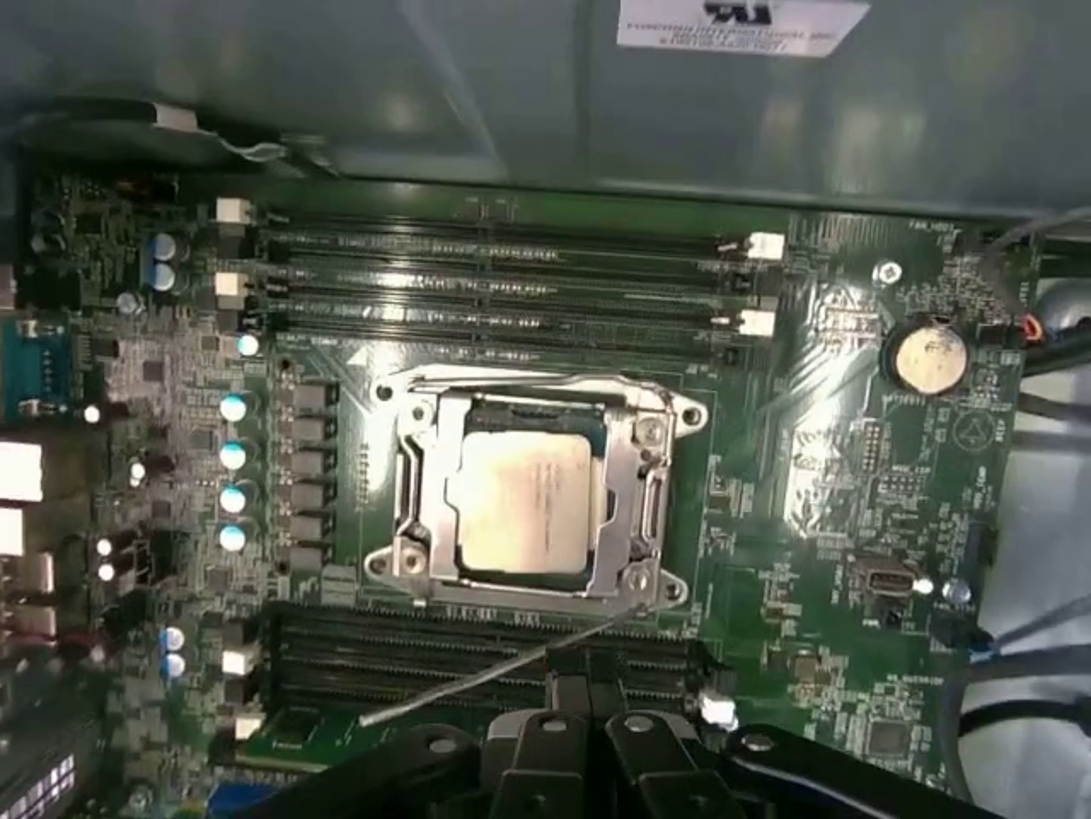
Please work out how wide the round coin battery is. 2.3 cm
So how far away from us is the green motherboard in this picture? 20.8 cm
Report the depth value at the cpu. 20.6 cm
